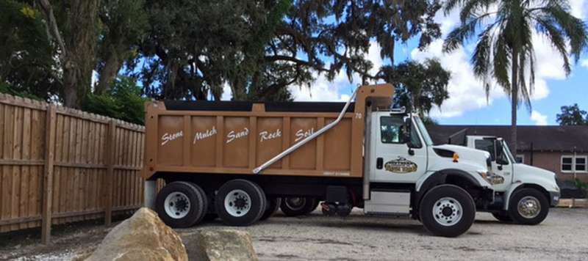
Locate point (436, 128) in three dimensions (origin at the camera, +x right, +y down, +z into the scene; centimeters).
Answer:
(905, -12, 3550)

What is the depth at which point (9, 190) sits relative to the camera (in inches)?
312

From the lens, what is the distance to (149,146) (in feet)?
37.5

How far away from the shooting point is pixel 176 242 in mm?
5527

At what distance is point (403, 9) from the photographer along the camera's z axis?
84.3 feet

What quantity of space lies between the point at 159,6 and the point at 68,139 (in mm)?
11056

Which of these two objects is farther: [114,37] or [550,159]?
[550,159]

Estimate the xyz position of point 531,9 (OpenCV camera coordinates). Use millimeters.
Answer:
(9132, -4644, 21422)

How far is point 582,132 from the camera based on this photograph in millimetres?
34188

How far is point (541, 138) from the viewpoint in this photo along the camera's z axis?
111ft

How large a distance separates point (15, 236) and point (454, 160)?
26.7 feet

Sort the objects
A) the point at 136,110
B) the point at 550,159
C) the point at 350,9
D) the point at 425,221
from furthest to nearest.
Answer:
1. the point at 550,159
2. the point at 350,9
3. the point at 136,110
4. the point at 425,221

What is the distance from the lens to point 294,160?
1112 cm

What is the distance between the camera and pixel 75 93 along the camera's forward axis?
14.8 m

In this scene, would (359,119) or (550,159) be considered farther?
(550,159)

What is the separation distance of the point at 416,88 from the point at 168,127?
62.8 ft

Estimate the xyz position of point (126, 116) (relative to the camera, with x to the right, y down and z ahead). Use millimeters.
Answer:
(-4665, -398, 15492)

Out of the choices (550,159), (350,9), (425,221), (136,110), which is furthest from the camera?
(550,159)

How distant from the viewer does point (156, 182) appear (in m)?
11.9

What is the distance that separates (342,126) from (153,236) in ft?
20.8

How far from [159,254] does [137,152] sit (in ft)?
26.6

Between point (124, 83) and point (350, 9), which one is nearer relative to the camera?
point (124, 83)

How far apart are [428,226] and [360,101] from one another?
274 cm
